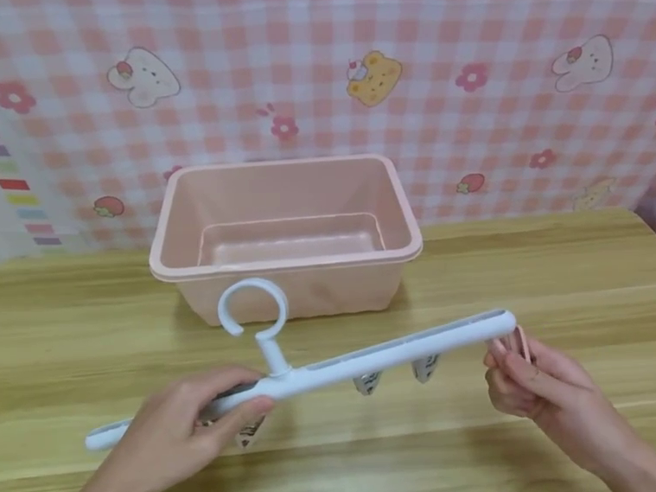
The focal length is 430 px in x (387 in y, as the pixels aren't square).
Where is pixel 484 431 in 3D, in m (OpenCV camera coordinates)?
(0.166, 0.219, 0.442)

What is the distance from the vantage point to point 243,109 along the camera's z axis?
0.541 metres

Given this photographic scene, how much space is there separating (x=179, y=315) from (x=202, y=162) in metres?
0.227

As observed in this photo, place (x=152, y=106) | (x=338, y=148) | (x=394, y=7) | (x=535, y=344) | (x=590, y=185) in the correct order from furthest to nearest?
(x=590, y=185)
(x=338, y=148)
(x=152, y=106)
(x=394, y=7)
(x=535, y=344)

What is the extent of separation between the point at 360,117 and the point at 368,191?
0.115m

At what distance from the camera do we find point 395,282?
0.519 m

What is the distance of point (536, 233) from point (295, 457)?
50.2 centimetres

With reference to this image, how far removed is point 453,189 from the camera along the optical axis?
0.648 metres

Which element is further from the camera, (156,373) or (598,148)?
(598,148)

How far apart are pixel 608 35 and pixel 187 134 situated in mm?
508

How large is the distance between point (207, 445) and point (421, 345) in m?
0.177

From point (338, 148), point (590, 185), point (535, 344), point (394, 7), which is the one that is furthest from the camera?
point (590, 185)

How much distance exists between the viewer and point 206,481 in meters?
0.410

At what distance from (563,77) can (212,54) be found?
16.30 inches

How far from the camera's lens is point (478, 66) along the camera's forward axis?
0.518 m

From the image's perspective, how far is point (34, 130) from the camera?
0.513 metres

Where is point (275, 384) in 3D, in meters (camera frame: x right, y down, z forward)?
(-0.043, 0.125, 0.345)

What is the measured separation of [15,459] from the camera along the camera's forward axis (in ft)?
1.427

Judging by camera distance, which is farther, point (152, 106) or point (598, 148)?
point (598, 148)

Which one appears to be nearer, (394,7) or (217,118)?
(394,7)

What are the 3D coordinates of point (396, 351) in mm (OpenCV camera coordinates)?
(54, 94, 336)

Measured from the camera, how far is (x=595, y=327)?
0.535 meters

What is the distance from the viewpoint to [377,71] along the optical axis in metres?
0.521
